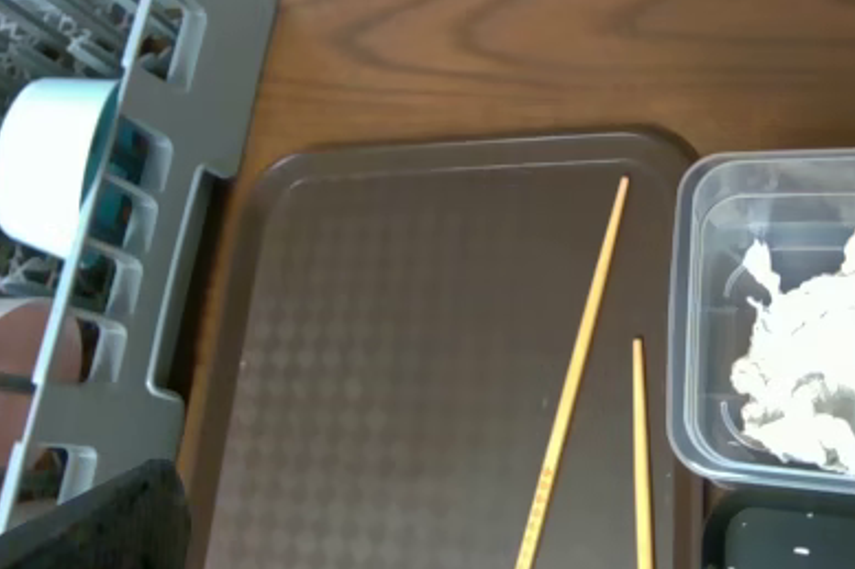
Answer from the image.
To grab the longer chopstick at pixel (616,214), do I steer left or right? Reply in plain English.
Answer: Right for the longer chopstick at pixel (616,214).
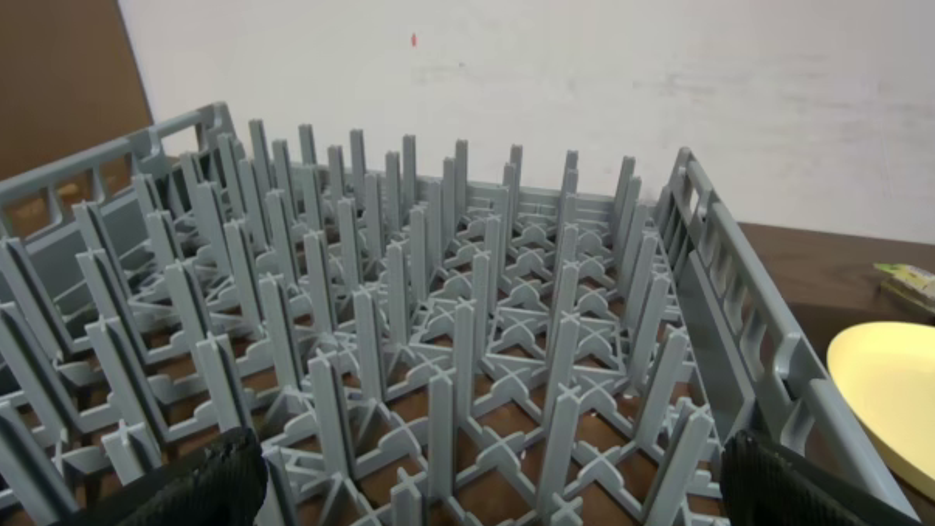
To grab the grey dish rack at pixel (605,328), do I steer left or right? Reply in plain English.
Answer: Right for the grey dish rack at pixel (605,328).
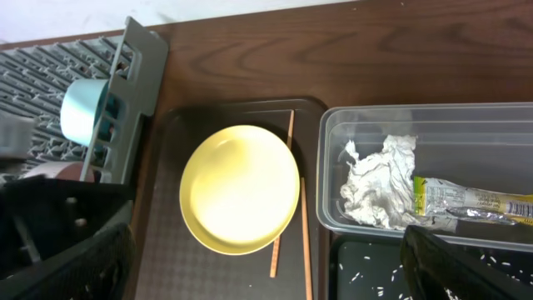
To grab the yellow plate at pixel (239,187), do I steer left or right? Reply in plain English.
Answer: Left for the yellow plate at pixel (239,187).
